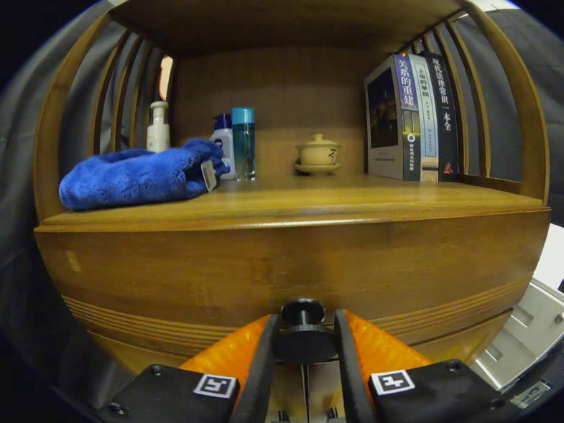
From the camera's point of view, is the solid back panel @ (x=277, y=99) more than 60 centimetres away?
Nope.
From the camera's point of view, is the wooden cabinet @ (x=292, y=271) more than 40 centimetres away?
Nope.
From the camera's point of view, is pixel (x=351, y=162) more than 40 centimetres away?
Yep.
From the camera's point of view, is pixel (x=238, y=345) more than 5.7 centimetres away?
Yep.
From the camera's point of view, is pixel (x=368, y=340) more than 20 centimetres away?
Nope.
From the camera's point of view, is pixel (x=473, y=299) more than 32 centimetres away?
Nope.
